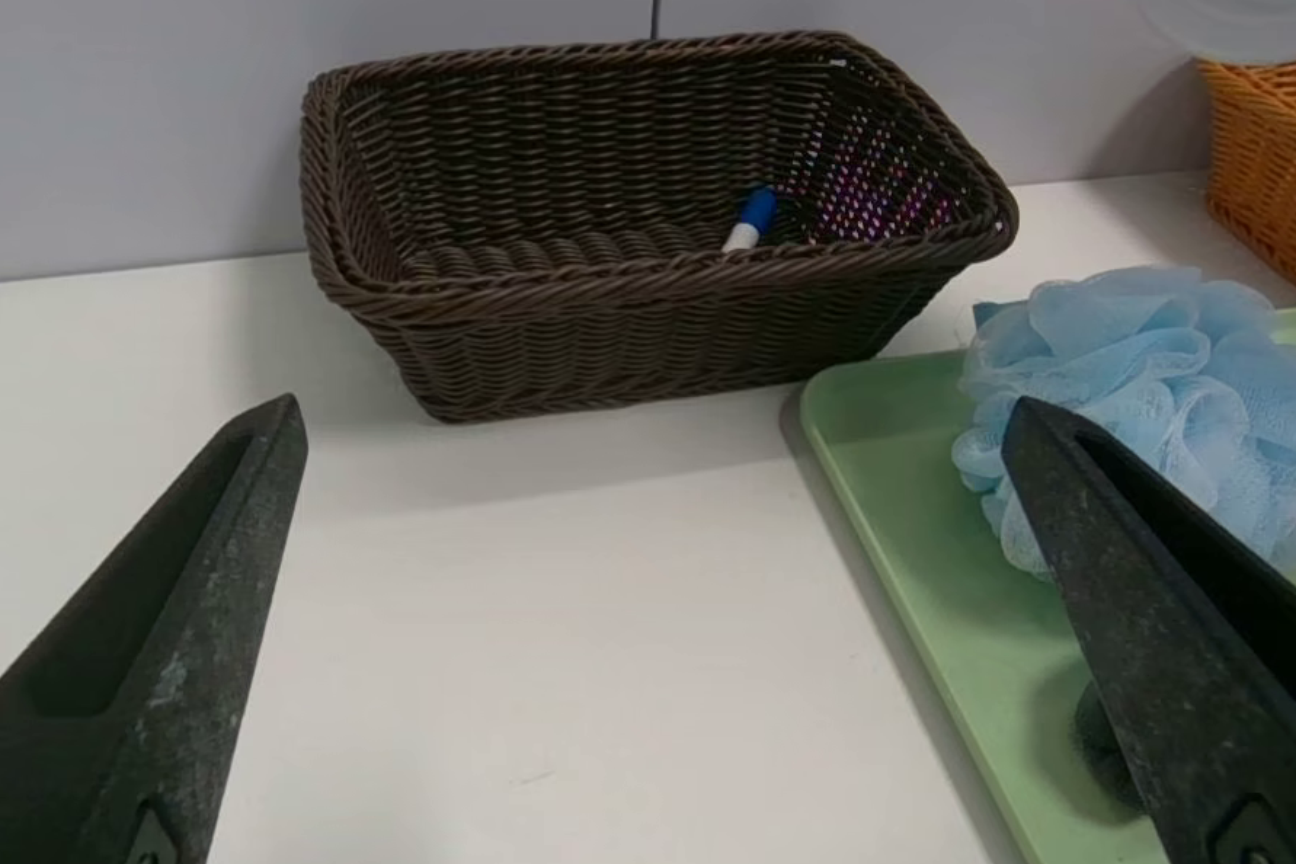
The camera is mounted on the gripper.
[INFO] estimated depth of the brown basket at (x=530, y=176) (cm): 51.5
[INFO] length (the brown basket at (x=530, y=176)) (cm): 29.1
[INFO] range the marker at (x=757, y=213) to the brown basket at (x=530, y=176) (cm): 12.8
